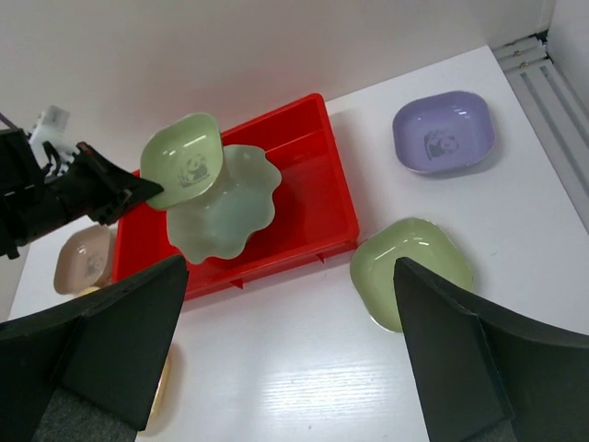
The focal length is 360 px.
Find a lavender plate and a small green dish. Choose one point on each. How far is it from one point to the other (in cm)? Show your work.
Lavender plate: at (443, 133), depth ≈ 58.6 cm
Small green dish: at (416, 238), depth ≈ 51.9 cm
Difference across the image ≈ 18.1 cm
Depth difference = 58.6 − 51.9 = 6.7 cm
Total distance = √(difference across the image² + depth difference²) = √(18.1² + 6.7²) = 19.3 cm
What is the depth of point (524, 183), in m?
0.51
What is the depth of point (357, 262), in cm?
52.4
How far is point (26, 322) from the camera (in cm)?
7.9
